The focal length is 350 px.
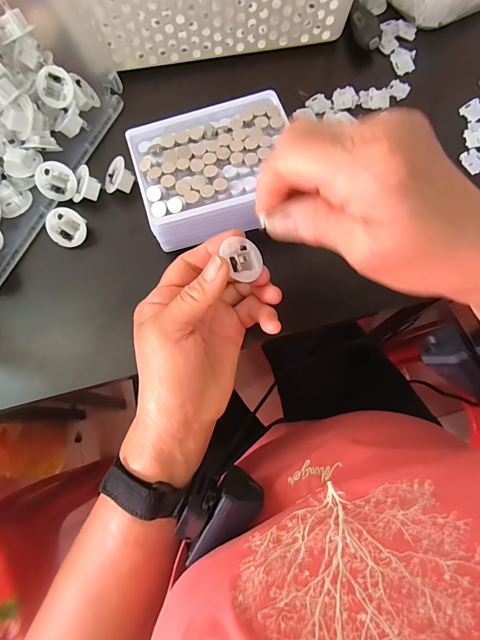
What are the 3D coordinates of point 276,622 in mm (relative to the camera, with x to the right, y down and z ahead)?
(18, 148, 173)

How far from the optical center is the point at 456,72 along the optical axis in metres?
0.366

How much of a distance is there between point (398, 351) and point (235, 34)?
0.439m

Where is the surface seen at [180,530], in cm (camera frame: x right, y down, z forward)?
(-4.1, 14.5, 24.3)

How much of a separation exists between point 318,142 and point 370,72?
32.8 cm

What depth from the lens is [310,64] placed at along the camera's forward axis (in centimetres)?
40.8

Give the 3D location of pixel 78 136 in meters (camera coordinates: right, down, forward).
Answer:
(-0.155, -0.177, 0.340)

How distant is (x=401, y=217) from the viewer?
145 millimetres

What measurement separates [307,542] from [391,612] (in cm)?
5.1

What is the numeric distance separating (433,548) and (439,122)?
0.371 meters

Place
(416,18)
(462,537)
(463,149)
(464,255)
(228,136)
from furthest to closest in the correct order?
(416,18)
(463,149)
(228,136)
(462,537)
(464,255)

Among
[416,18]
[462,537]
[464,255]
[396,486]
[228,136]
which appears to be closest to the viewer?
[464,255]

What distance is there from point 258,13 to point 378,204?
0.307 m

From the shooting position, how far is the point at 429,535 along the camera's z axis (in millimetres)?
189

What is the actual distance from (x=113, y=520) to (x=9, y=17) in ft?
1.328

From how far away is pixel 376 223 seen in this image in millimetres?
150

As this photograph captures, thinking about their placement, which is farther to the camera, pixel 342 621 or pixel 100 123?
pixel 100 123

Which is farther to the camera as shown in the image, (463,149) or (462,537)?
(463,149)

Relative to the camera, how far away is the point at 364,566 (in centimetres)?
18.7

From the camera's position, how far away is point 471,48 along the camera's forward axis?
375 millimetres

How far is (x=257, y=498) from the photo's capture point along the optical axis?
0.792ft

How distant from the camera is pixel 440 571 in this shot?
0.174m

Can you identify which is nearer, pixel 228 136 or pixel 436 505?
pixel 436 505
